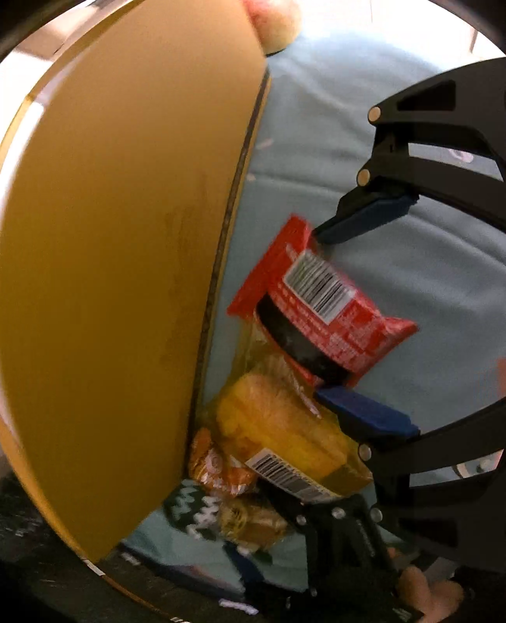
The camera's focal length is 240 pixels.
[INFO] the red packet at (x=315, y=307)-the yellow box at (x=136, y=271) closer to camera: The yellow box.
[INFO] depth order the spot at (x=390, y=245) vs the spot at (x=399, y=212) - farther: The spot at (x=390, y=245).
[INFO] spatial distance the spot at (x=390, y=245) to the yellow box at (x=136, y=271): 11.7 centimeters.
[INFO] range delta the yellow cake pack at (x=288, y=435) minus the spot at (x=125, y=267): 3.2 centimeters.
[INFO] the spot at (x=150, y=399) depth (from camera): 9.3 centimeters.
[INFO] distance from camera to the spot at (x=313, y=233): 10.4 centimeters.
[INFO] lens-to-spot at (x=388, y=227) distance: 10.6 centimeters.
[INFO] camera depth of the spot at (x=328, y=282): 9.7 centimeters.
